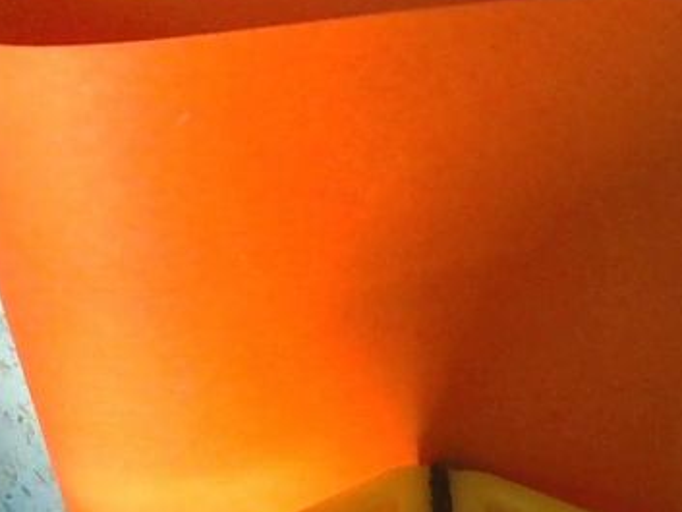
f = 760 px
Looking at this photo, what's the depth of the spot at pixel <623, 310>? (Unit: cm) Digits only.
6.9
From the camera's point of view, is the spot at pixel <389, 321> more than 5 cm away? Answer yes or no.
yes
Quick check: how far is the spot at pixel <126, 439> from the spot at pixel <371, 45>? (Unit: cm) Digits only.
6.3
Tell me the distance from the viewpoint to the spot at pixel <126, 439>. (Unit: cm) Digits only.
10.4
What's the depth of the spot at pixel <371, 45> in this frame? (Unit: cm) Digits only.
7.0
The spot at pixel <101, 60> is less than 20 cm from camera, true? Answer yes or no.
yes
